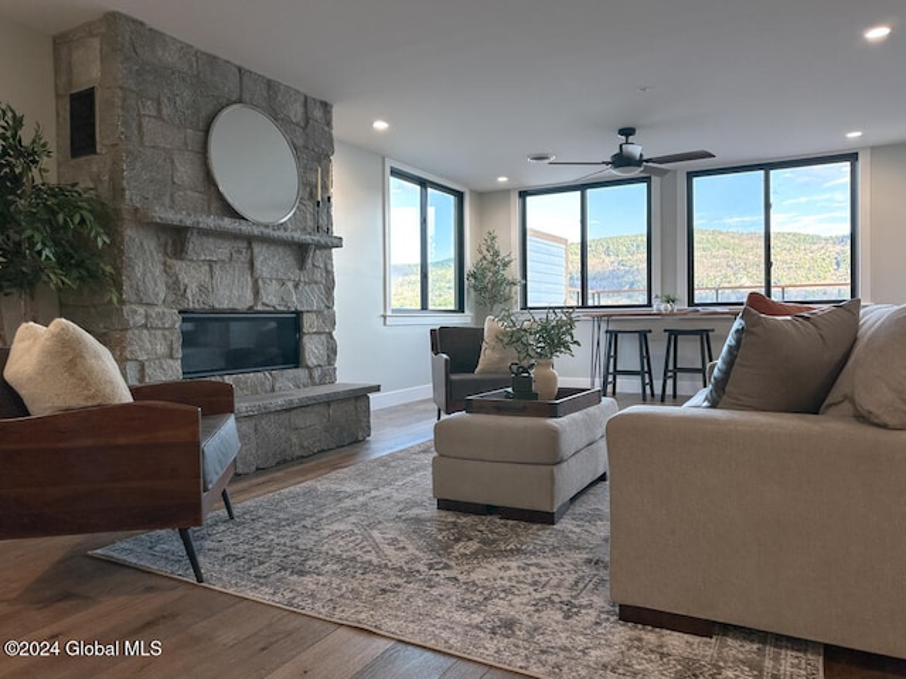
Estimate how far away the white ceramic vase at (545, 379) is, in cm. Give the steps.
Edge pixels: (545, 358), (546, 400)
Physical size ≈ 20.6 cm
Apparent size = sqrt((546 - 545)^2 + (400 - 358)^2) = 42 px
Focal length ≈ 640 px
Distance = focal length * physical size / apparent size = 640 * 20.6 / 42 = 313.9 cm
